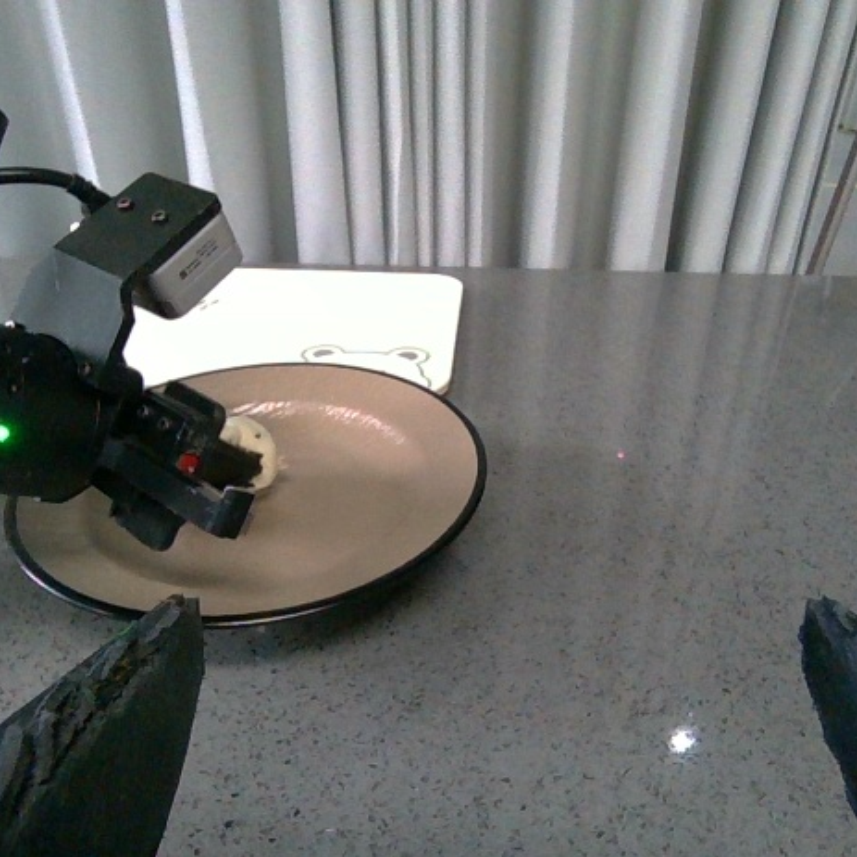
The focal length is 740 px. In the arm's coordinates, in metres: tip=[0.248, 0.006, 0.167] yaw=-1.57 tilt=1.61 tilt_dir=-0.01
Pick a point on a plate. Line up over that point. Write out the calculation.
Plate: pixel (382, 467)
Spot straight below the gripper: below the picture
Error right in the picture ≈ -0.035 m
Error up in the picture ≈ 0.269 m
Picture right, in the arm's axes = (cos(yaw), sin(yaw)) = (cos(-1.57), sin(-1.57)) = (0.001, -1.000)
Picture up, in the arm's axes = (-sin(yaw), cos(yaw)) = (1.000, 0.001)
Move = error right · picture right + error up · picture up = -0.035 · (0.001, -1.000) + 0.269 · (1.000, 0.001) = (0.269, 0.035) m
Target = tip + move = (0.248, 0.006) + (0.269, 0.035) = (0.517, 0.041) m
Distance to move = √(0.269² + 0.035²) = 0.271 m
Lined up already (within 0.02 m)? 0.271 ≥ 0.02, so no
